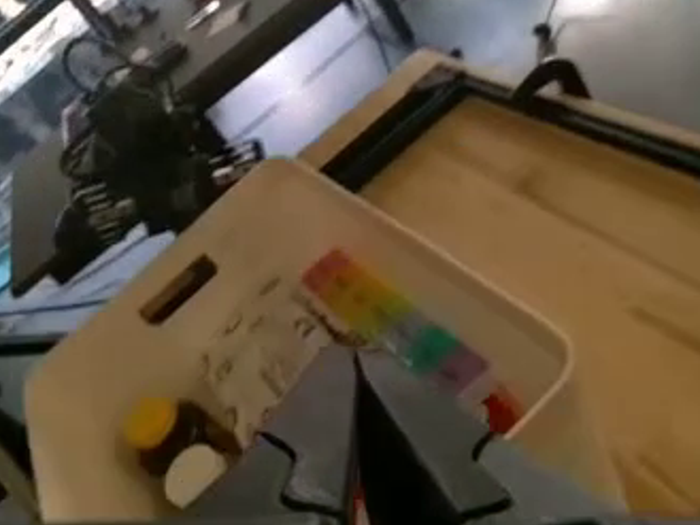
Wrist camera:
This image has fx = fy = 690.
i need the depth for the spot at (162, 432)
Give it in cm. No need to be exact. about 57 cm
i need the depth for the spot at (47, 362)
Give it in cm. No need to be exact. about 58 cm
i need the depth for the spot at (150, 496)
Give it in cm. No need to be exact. about 56 cm
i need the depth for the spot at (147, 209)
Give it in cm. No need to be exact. about 63 cm
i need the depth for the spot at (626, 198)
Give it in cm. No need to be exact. about 67 cm
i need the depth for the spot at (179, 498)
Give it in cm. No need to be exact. about 53 cm
